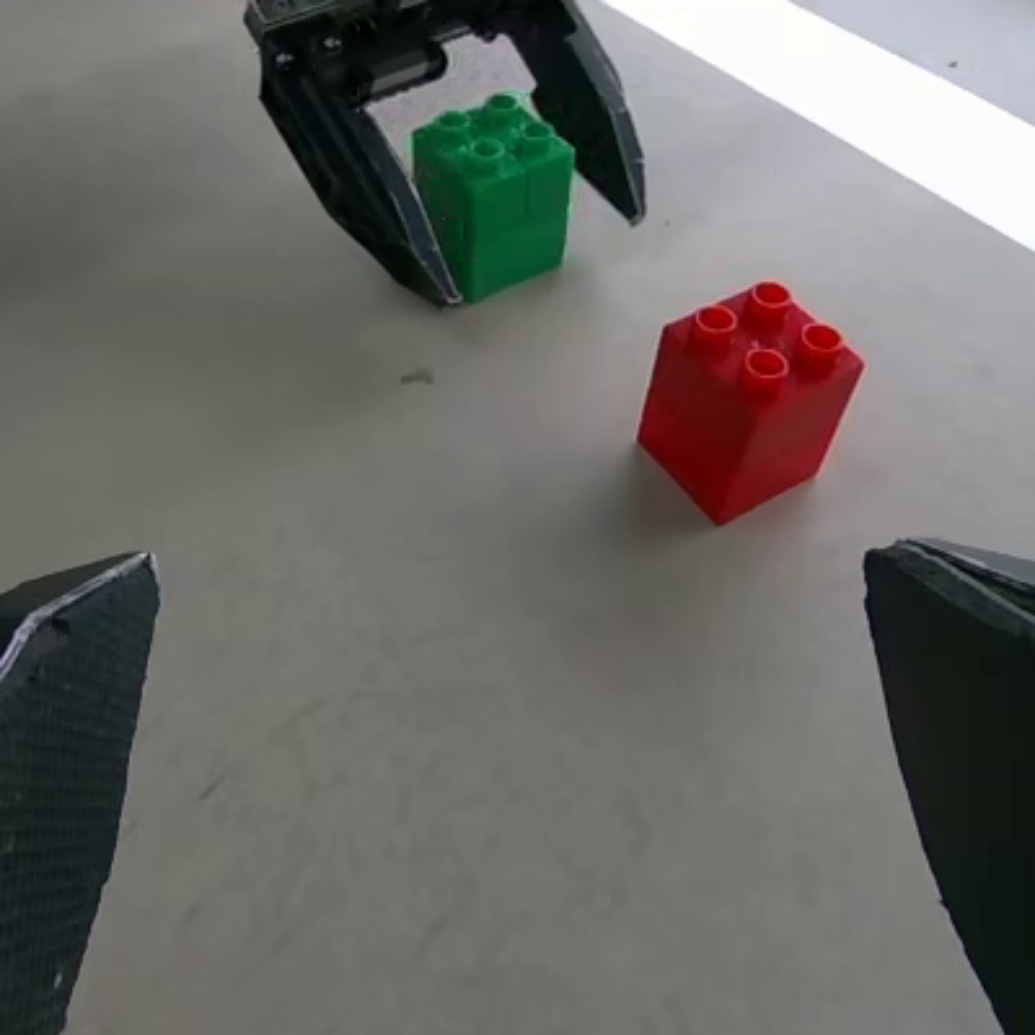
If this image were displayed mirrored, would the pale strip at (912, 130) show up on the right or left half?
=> left
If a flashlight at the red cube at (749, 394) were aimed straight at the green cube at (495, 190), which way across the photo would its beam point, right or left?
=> left
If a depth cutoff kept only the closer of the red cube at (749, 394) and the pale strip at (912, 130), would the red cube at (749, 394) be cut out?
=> no
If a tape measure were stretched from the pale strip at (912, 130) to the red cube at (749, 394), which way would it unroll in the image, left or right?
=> left
